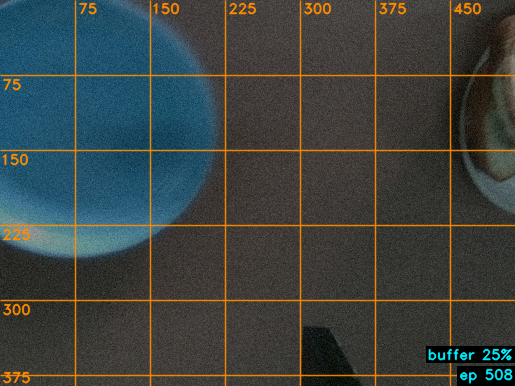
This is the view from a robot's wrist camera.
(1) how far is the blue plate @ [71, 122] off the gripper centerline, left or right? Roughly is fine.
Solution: Left 0.07 m.
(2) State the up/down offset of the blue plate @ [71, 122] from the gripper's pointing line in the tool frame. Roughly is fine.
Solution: Up 0.05 m.
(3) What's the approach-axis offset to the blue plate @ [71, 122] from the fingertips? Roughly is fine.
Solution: 0.23 m.
